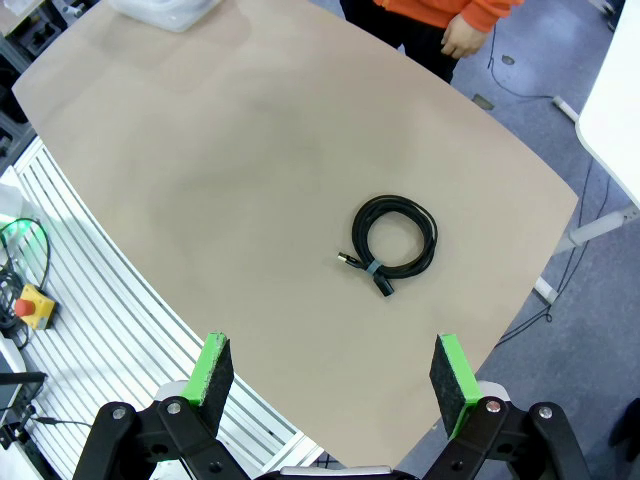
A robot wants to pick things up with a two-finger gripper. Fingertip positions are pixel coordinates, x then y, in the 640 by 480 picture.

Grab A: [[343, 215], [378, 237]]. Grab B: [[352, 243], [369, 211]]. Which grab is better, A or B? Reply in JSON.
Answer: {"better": "A", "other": "too_narrow"}

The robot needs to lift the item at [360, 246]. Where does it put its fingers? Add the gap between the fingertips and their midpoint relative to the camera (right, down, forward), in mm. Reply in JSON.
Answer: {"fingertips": [[349, 213], [375, 232]], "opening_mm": 47, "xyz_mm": [59, -36, 530]}

